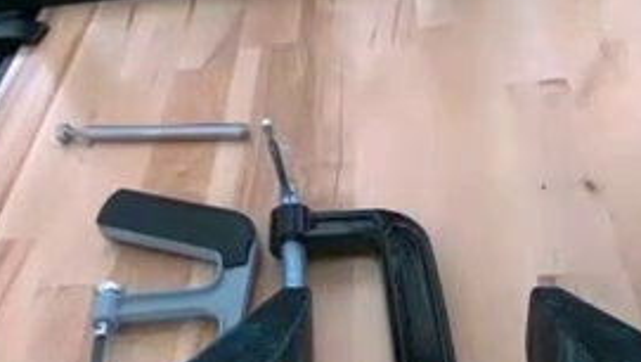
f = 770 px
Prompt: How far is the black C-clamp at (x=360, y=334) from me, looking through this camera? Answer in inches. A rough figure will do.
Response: 14 in

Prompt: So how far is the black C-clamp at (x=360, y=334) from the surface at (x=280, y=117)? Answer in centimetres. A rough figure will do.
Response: 18 cm

